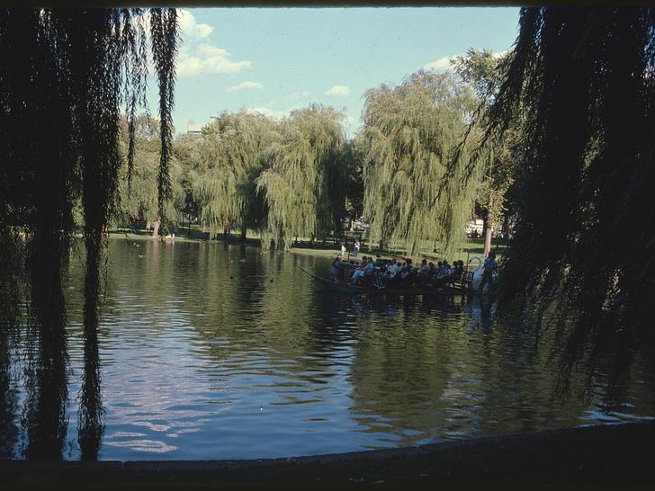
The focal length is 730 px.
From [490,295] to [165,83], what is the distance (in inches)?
157

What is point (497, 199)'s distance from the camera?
4023 centimetres

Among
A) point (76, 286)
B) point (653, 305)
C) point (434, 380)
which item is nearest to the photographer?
point (653, 305)

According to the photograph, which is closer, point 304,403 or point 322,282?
point 304,403

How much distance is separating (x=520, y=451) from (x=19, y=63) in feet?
18.6

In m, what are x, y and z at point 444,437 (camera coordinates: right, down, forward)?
(1.50, 2.45, 9.31)

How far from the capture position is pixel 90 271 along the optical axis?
7.14 metres

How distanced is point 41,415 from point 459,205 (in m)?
28.1

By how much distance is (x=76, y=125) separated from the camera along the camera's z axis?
6731 millimetres

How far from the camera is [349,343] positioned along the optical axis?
16133mm

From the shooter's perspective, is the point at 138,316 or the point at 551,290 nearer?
the point at 551,290

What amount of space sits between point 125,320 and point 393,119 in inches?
839

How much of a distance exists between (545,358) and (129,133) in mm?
11110

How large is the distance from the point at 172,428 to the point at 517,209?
5176mm

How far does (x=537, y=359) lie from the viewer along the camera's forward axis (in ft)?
49.5

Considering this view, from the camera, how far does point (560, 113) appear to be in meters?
7.11

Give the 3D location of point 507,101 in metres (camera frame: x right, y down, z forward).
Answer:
(1.85, -1.49, 7.51)

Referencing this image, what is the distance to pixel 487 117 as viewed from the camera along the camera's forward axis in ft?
25.7

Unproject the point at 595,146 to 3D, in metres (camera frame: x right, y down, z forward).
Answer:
(2.63, -0.98, 7.20)

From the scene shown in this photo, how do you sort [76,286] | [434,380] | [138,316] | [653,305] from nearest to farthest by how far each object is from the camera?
[653,305] < [434,380] < [138,316] < [76,286]

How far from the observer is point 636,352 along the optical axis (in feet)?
20.3

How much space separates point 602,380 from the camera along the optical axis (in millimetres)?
12927
